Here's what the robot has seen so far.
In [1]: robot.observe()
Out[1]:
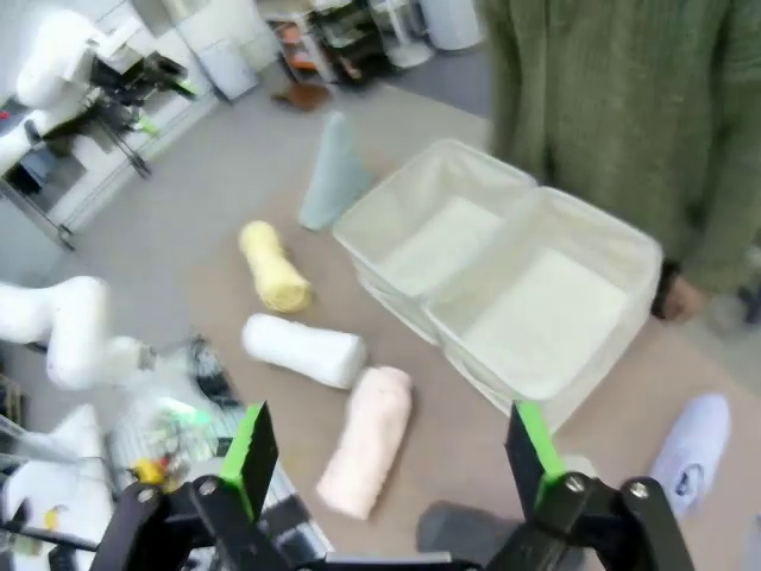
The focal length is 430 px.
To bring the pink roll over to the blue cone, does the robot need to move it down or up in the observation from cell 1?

Up

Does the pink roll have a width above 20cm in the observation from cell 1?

No

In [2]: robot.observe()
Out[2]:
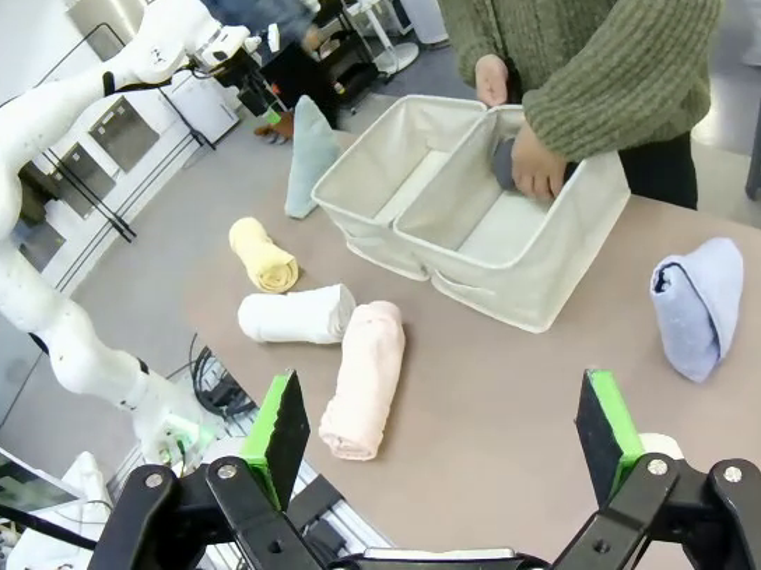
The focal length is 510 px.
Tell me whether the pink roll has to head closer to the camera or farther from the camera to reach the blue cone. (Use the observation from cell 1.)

Farther

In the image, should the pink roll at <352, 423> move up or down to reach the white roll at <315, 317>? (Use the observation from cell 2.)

Up

